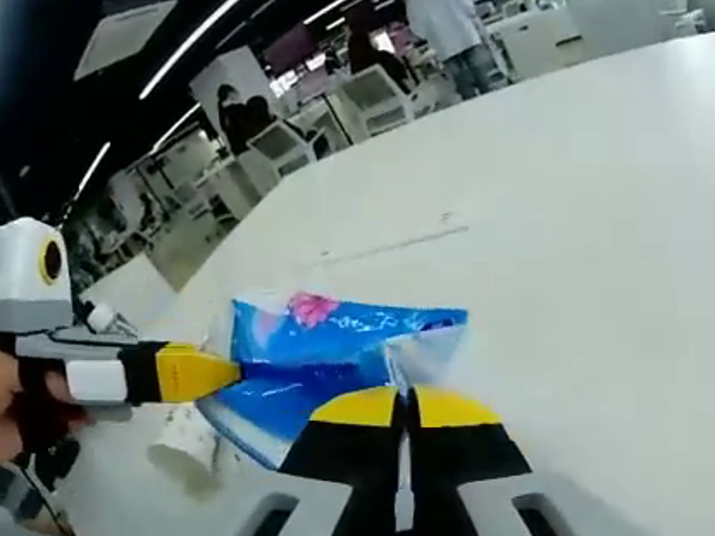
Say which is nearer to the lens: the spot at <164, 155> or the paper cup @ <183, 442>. The paper cup @ <183, 442>
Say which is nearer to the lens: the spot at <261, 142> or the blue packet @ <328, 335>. The blue packet @ <328, 335>
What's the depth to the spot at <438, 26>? About 206.0 centimeters
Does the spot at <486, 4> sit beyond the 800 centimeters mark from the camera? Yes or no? No
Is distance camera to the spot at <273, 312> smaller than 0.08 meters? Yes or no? No
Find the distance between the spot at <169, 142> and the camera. About 502.1 centimeters
